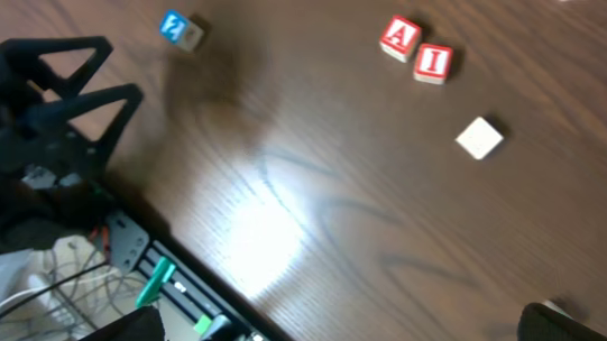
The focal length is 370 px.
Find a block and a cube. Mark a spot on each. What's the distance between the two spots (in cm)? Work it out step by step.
Block: pixel (399, 40), depth ≈ 35.9 cm
Cube: pixel (479, 139), depth ≈ 35.1 cm
Difference across the image ≈ 12.5 cm
Depth difference = 35.9 − 35.1 = 0.8 cm
Distance = √(difference across the image² + depth difference²) = √(12.5² + 0.8²) = 12.5 cm
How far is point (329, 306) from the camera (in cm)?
43.7
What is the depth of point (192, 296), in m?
0.463
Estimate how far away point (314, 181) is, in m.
0.425
